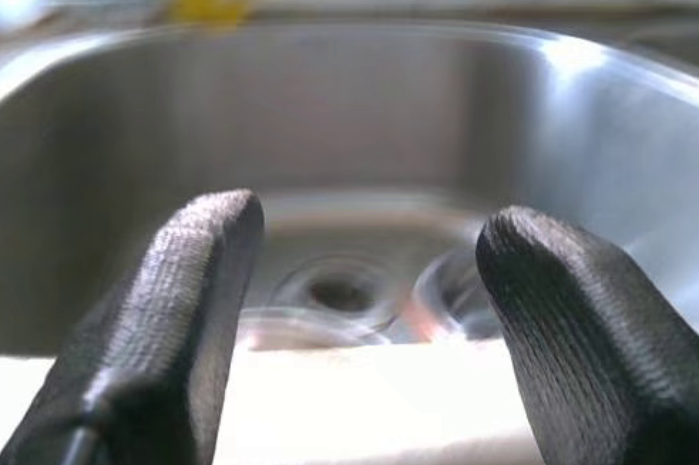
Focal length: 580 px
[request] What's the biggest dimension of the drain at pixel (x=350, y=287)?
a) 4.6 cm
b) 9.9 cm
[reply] b
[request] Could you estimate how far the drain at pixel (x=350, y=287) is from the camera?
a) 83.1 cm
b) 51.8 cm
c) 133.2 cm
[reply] b
